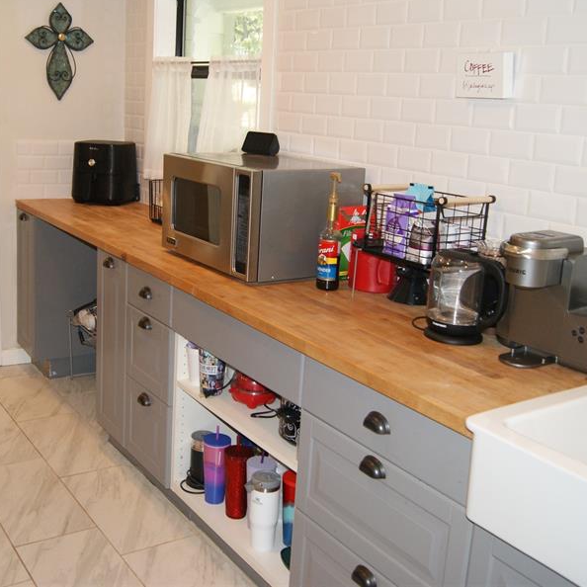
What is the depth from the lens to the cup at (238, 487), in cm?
265.4
